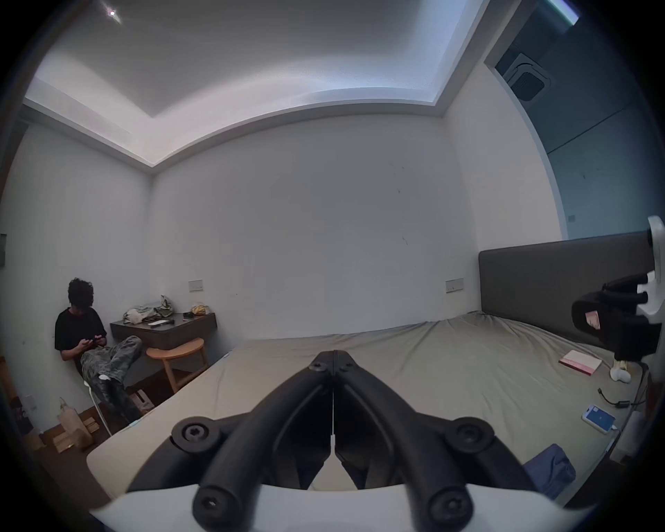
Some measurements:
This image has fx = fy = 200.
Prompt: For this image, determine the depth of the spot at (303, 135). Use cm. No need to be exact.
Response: 145 cm or so.

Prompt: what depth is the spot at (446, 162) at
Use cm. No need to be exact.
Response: Roughly 138 cm from the viewpoint.

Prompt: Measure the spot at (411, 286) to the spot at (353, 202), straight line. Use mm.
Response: approx 770 mm

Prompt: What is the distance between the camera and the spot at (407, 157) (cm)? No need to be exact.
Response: Its depth is about 140 cm.

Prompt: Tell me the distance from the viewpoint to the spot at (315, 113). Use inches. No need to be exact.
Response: Somewhere near 54 in.

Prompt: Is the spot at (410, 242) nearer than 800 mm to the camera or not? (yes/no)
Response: no

